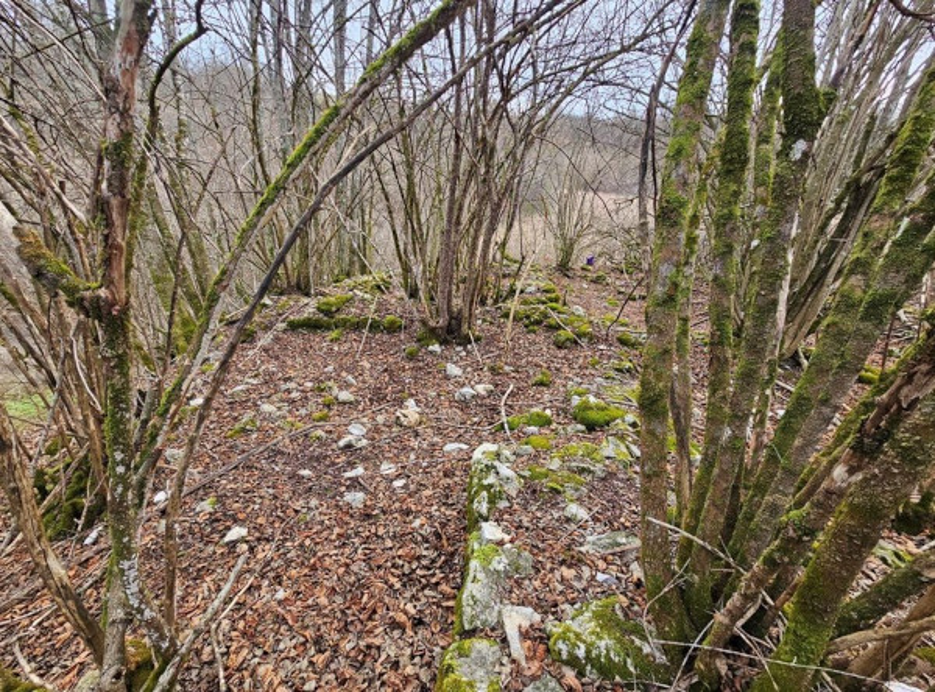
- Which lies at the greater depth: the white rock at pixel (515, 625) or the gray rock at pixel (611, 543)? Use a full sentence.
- Of the two, the white rock at pixel (515, 625) and the gray rock at pixel (611, 543), the farther is the gray rock.
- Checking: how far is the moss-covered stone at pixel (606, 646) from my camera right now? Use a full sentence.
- The range from the camera to the moss-covered stone at pixel (606, 646) is 5.1 feet.
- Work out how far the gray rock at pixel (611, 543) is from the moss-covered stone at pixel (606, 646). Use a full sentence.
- Taking depth into account, the gray rock at pixel (611, 543) and the moss-covered stone at pixel (606, 646) are 1.6 feet apart.
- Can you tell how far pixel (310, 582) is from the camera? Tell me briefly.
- The depth of pixel (310, 582) is 6.7 feet.
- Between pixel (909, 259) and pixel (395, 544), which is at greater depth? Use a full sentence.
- Ranking pixel (909, 259) and pixel (395, 544) by depth, the farther comes out as pixel (395, 544).
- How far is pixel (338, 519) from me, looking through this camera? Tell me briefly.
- In camera coordinates, pixel (338, 519) has a depth of 7.7 feet.
